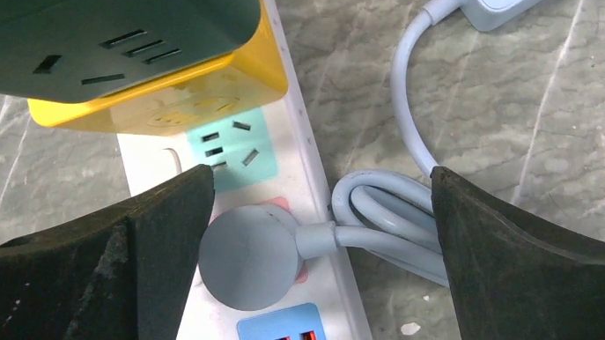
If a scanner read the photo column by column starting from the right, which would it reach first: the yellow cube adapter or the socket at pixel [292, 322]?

The socket.

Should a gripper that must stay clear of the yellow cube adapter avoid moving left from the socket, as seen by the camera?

Yes.

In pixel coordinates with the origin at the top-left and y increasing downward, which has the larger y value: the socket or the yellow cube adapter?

The socket.

